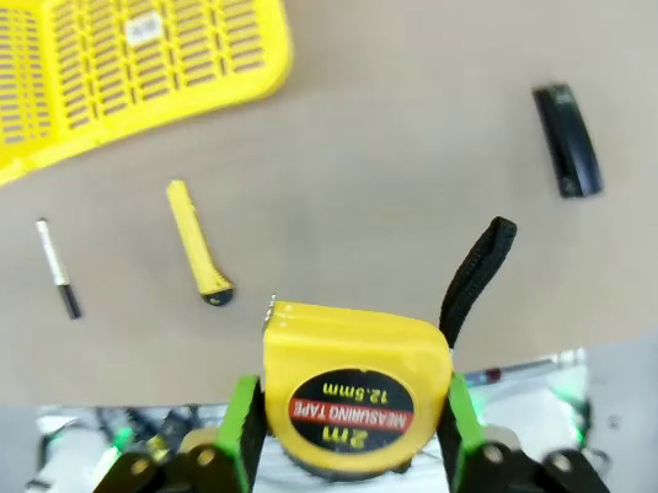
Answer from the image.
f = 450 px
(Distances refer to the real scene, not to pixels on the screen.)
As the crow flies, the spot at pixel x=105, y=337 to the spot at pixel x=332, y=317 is 0.535 m.
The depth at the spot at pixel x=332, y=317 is 0.126 m.
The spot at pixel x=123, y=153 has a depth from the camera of 0.462 m.
